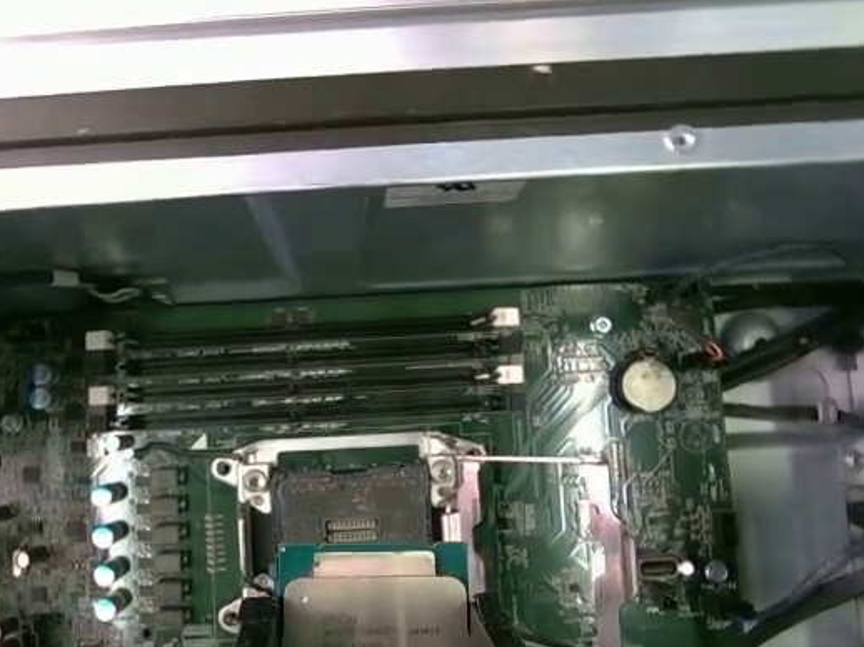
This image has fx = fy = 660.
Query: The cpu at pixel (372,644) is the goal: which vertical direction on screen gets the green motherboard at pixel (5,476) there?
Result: Down.
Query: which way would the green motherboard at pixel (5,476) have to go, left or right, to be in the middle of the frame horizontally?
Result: Right.
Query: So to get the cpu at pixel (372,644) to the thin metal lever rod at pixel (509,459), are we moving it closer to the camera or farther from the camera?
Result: Farther.
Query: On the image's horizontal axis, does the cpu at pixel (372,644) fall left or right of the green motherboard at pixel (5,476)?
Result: Right.
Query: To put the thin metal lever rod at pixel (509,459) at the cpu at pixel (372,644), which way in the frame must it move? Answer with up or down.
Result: Down.
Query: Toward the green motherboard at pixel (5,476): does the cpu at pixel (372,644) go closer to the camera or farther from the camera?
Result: Farther.
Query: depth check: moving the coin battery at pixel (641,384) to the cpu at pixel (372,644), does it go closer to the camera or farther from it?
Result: Closer.
